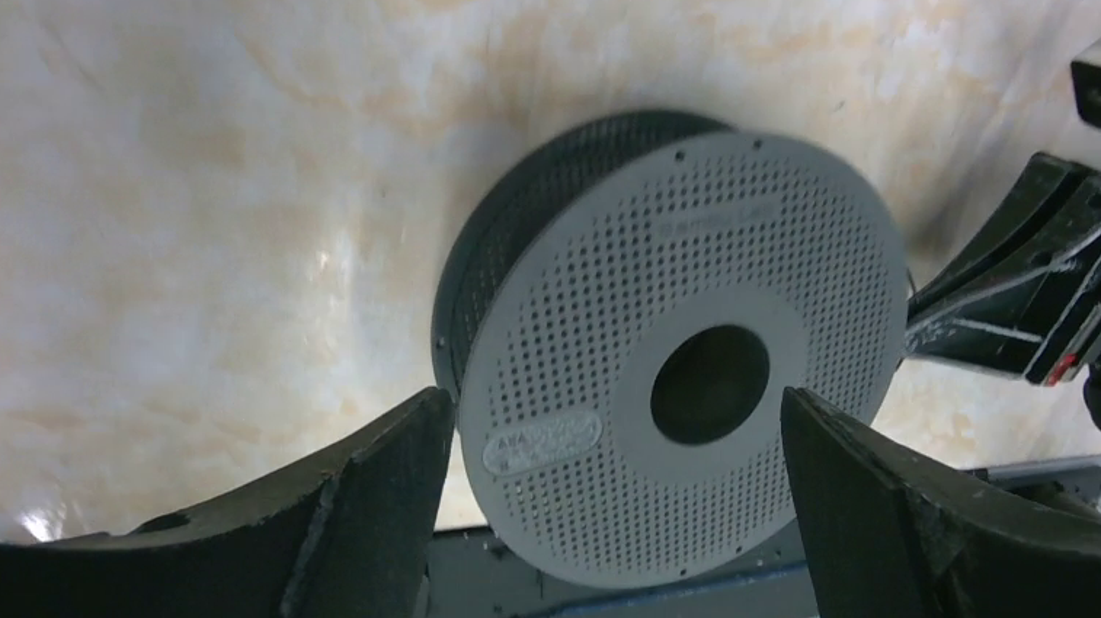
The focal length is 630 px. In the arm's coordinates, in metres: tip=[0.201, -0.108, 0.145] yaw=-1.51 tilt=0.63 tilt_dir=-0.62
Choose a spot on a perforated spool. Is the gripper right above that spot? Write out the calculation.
Perforated spool: pixel (732, 231)
Going straight down, the gripper lands at: (535, 296)
Offset right in the image: about 0.074 m
Offset up in the image: about 0.013 m
Image right, in the arm's axes = (cos(yaw), sin(yaw)) = (cos(-1.51), sin(-1.51)) = (0.061, -0.998)
Image up, in the arm's axes = (-sin(yaw), cos(yaw)) = (0.998, 0.061)
Move = offset right * image right + offset up * image up = 0.074 * (0.061, -0.998) + 0.013 * (0.998, 0.061) = (0.017, -0.073) m
Target = tip + move = (0.201, -0.108) + (0.017, -0.073) = (0.218, -0.181) m
Length of the move = sqrt(0.017^2 + (-0.073)^2) = 0.075 m
Lined up (within 0.02 m)? 0.075 >= 0.02, so no
